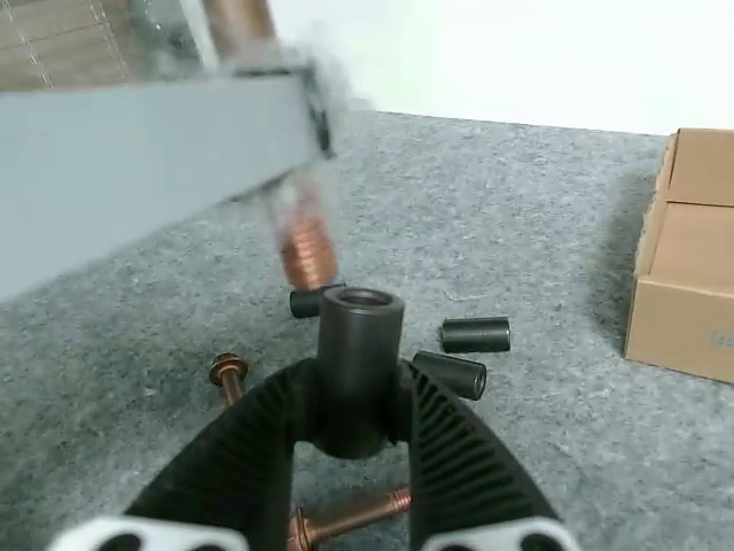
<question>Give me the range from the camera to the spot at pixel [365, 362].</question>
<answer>about 11 cm</answer>
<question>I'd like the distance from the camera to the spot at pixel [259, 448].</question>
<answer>about 9 cm</answer>
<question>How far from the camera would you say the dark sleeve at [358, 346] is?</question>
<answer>about 11 cm</answer>
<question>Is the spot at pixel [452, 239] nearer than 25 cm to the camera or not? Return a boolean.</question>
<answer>false</answer>
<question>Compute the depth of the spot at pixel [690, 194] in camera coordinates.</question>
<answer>about 33 cm</answer>
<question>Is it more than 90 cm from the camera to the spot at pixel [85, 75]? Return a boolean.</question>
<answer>false</answer>
